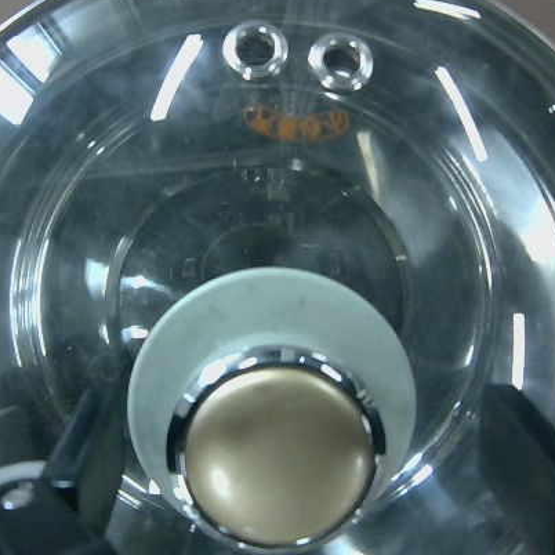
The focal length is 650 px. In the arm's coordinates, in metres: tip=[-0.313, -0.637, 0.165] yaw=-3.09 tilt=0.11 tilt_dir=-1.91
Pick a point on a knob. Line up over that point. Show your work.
Knob: at (278, 456)
Where the gripper would land: (299, 411)
Offset right in the picture ≈ -0.007 m
Offset up in the picture ≈ 0.002 m
Picture right, in the arm's axes = (cos(yaw), sin(yaw)) = (cos(-3.09), sin(-3.09)) = (-0.999, -0.052)
Picture up, in the arm's axes = (-sin(yaw), cos(yaw)) = (0.052, -0.999)
Move = offset right * picture right + offset up * picture up = -0.007 * (-0.999, -0.052) + 0.002 * (0.052, -0.999) = (0.007, -0.002) m
Target = tip + move = (-0.313, -0.637) + (0.007, -0.002) = (-0.306, -0.639) m
Distance to move = sqrt(0.007^2 + (-0.002)^2) = 0.007 m
Lined up before the move (within 0.02 m)? 0.007 < 0.02, so yes
